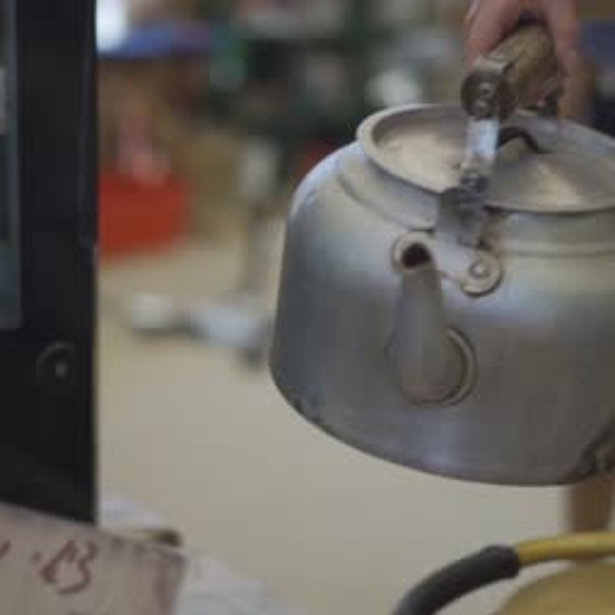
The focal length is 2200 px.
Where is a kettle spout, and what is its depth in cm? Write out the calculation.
Position in the image: (425, 334)
Edge pixels: (411, 242), (435, 401)
Size in the image = sqrt((435 - 411)**2 + (401 - 242)**2) = 161 px
Physical size ~ 8.3 cm
Depth = focal length * physical size / size in the image = 2200 * 8.3 / 161 = 113.4 cm
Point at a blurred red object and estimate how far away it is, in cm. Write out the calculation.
Position in the image: (141, 213)
Edge pixels: (100, 225), (189, 198)
Size in the image = sqrt((189 - 100)**2 + (225 - 198)**2) = 93 px
Physical size ~ 17.7 cm
Depth = focal length * physical size / size in the image = 2200 * 17.7 / 93 = 418.7 cm
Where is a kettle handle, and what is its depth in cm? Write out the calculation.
Position in the image: (512, 73)
Edge pixels: (466, 109), (553, 42)
Size in the image = sqrt((553 - 466)**2 + (109 - 42)**2) = 110 px
Physical size ~ 6.1 cm
Depth = focal length * physical size / size in the image = 2200 * 6.1 / 110 = 122.0 cm
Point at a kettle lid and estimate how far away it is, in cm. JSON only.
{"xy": [519, 160], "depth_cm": 122.5}
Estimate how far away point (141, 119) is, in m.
4.28
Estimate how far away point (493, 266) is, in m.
1.14
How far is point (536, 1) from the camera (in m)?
1.29
